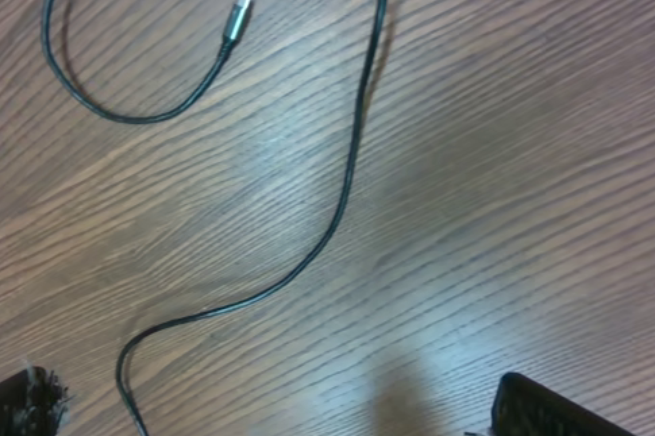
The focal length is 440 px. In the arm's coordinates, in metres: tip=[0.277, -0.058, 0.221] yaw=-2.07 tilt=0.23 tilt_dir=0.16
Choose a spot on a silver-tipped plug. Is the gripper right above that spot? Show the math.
Silver-tipped plug: pixel (239, 16)
Spot straight below the gripper: (329, 202)
Offset right in the picture ≈ -0.063 m
Offset up in the picture ≈ 0.124 m
Picture right, in the arm's axes = (cos(yaw), sin(yaw)) = (cos(-2.07), sin(-2.07)) = (-0.479, -0.878)
Picture up, in the arm's axes = (-sin(yaw), cos(yaw)) = (0.878, -0.479)
Move = offset right × picture right + offset up × picture up = -0.063 × (-0.479, -0.878) + 0.124 × (0.878, -0.479) = (0.139, -0.004) m
Goal = tip + move = (0.277, -0.058) + (0.139, -0.004) = (0.416, -0.062) m
Length of the move = √(0.139² + (-0.004)²) = 0.139 m
Lined up (within 0.02 m)? 0.139 ≥ 0.02, so no
